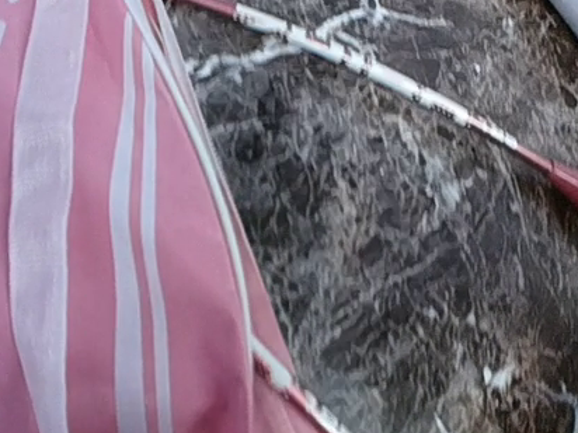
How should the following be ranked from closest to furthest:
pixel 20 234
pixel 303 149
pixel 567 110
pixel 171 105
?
pixel 20 234 < pixel 171 105 < pixel 303 149 < pixel 567 110

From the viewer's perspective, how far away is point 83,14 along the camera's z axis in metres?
0.151

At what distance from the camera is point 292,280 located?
160 millimetres

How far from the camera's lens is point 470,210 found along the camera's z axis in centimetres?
19.8

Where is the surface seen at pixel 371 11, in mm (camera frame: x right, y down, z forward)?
(40, -95, 209)

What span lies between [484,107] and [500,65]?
0.119 ft

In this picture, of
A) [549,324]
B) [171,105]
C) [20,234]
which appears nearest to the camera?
[20,234]

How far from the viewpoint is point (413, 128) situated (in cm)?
19.7

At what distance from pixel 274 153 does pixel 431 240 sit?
7.1cm

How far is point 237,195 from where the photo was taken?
161mm

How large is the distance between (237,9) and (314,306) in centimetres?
11.3

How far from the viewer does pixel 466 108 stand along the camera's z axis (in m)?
0.214

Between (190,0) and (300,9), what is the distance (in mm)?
49

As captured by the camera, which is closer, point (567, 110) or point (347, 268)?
point (347, 268)

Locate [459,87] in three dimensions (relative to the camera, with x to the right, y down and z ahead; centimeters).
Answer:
(8.2, -6.2, 21.6)

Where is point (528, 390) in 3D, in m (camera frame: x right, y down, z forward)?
(0.108, 0.074, 0.187)

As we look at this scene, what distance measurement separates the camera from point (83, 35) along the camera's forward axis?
148 millimetres

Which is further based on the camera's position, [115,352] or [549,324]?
[549,324]

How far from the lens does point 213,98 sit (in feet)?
0.550

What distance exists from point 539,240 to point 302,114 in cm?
12.8

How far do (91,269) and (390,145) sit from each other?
0.404 ft

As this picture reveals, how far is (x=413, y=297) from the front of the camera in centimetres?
17.5
